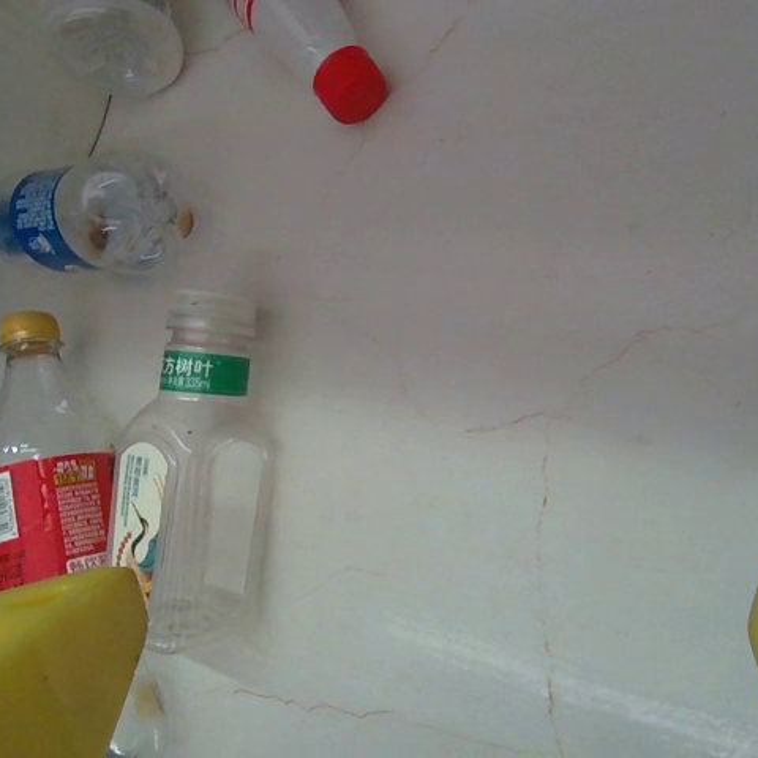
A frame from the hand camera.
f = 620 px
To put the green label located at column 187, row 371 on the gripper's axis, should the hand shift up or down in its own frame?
down
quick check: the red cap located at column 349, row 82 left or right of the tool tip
left
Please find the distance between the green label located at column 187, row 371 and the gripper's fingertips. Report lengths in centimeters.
22.3
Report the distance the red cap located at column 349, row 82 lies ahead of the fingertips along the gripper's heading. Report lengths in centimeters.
23.4
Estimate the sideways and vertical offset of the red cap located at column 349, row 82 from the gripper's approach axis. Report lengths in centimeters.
4.3 to the left, 6.7 up
